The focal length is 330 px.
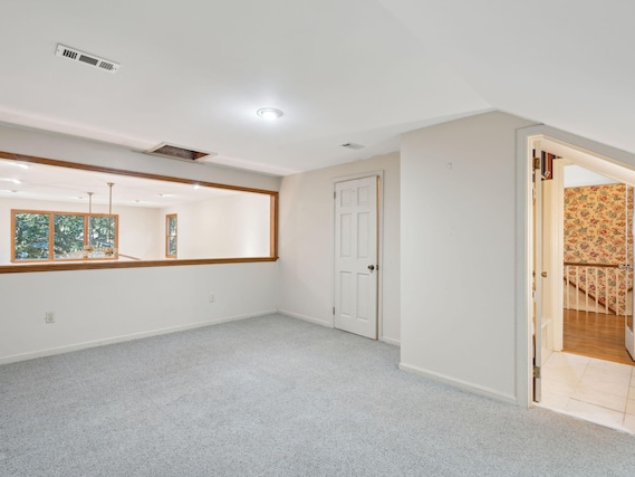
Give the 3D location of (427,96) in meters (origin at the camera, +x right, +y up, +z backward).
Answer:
(0.79, 1.01, -2.42)

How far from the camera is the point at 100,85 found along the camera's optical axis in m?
2.25

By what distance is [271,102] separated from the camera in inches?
99.6

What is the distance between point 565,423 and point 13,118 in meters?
5.04

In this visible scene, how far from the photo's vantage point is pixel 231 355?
3540mm

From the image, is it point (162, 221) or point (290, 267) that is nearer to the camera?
point (290, 267)

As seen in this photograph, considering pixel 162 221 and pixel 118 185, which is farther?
pixel 162 221

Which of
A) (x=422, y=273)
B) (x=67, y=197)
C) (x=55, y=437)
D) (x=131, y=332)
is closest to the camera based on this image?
(x=55, y=437)

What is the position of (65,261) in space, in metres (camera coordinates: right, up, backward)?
(-2.97, -0.28, -3.84)

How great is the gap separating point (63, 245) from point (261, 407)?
8698 millimetres

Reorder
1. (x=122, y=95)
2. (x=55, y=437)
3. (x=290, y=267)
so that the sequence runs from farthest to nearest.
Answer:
(x=290, y=267) > (x=122, y=95) > (x=55, y=437)

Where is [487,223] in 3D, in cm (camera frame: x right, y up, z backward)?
(136, 12, -273)

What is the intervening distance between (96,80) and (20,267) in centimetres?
228

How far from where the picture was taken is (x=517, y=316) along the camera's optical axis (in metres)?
2.59

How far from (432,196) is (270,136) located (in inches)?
66.4

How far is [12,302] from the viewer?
3232mm

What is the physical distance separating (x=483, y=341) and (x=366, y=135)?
2135mm

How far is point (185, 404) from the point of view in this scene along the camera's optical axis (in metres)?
2.47

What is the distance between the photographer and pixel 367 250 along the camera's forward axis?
4.32 metres

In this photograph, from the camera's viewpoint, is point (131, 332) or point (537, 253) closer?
point (537, 253)

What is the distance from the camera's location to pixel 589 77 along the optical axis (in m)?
1.23

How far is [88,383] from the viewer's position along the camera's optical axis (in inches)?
110

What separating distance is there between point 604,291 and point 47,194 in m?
11.5
